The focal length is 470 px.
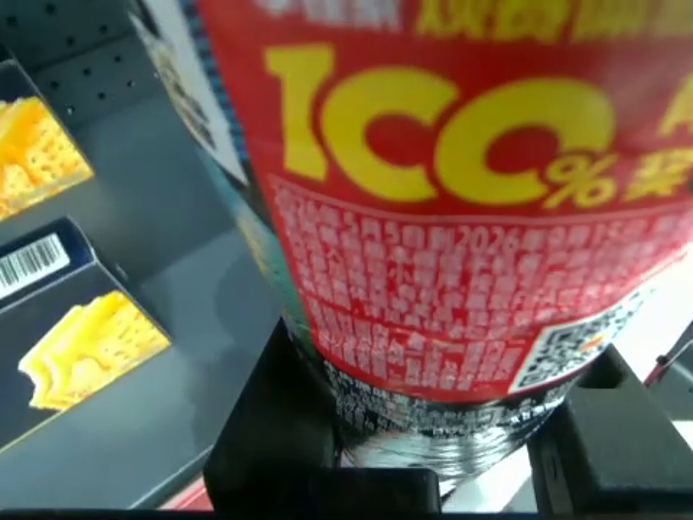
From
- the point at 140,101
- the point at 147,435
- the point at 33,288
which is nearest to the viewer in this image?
the point at 33,288

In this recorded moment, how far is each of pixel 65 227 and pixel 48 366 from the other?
0.236 ft

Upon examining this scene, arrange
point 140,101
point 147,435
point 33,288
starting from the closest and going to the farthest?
point 33,288 < point 147,435 < point 140,101

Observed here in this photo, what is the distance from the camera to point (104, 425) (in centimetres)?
29.1

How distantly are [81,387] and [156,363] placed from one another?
42 mm

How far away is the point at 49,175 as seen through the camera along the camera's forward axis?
1.195ft

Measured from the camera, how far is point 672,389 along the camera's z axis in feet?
1.46

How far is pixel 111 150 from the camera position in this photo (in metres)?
0.40

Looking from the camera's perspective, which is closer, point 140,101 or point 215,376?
point 215,376

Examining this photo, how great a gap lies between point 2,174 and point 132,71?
128 mm

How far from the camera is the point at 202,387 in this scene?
0.991ft

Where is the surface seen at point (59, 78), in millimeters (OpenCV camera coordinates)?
(-211, -134, 379)

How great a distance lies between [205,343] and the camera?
12.47 inches

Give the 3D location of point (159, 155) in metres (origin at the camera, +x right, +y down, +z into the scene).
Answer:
(-0.146, -0.083, 0.397)

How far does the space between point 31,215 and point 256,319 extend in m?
0.19

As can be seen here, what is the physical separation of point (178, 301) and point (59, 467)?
112mm

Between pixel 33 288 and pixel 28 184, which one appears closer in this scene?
pixel 33 288

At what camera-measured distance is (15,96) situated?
31.4 cm

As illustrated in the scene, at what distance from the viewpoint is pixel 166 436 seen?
0.29m

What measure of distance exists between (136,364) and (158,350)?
0.01 m

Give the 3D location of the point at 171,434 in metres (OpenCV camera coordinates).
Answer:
(-0.100, 0.101, 0.288)

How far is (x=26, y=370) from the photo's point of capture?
244 millimetres

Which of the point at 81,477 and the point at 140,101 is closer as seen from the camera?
the point at 81,477
